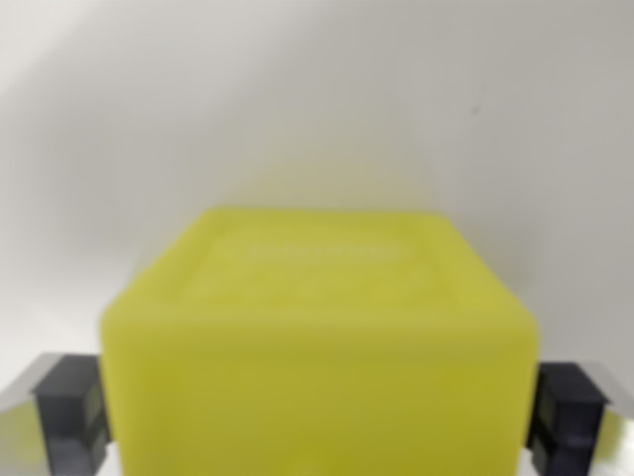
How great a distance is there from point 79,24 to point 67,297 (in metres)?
0.058

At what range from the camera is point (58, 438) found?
8.9 cm

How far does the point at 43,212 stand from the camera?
0.108 m

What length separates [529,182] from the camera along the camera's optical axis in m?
0.106

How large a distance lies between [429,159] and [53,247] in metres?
0.083

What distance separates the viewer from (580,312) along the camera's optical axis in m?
0.115

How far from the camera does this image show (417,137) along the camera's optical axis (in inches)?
4.07

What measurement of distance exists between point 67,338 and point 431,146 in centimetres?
9.2

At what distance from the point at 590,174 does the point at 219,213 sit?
0.078 meters

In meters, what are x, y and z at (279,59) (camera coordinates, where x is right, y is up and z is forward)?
(-0.009, 0.035, 0.099)

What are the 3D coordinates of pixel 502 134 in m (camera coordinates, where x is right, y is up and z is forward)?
(0.036, 0.022, 0.103)

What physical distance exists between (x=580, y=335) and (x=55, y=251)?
0.392ft

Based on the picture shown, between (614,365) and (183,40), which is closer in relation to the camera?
(183,40)

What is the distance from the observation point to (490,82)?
0.100 meters

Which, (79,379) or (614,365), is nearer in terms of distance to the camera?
(79,379)

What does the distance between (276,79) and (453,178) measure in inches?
1.63

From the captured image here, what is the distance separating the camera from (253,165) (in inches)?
4.13

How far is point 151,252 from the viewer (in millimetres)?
110

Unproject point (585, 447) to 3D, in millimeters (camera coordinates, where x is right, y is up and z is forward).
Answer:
(47, -37, 90)

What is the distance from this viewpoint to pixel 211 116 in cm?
10.2

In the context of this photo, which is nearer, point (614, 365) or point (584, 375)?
point (584, 375)
